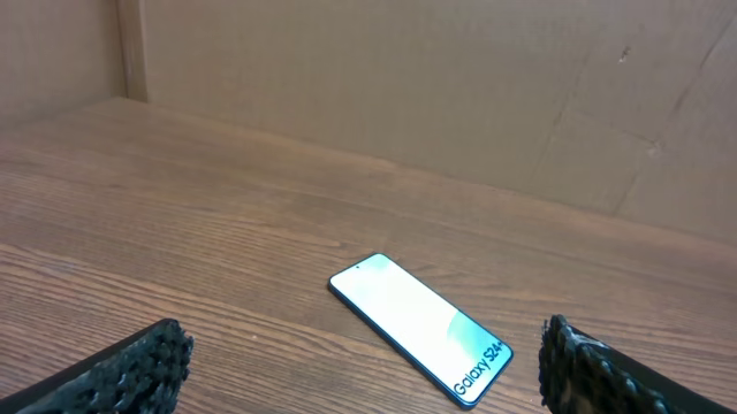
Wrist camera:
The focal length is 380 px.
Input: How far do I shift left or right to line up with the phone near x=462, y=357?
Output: 7.3 centimetres right.
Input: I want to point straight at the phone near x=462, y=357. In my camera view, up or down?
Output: Down.
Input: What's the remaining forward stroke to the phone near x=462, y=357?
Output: ~14.1 centimetres.
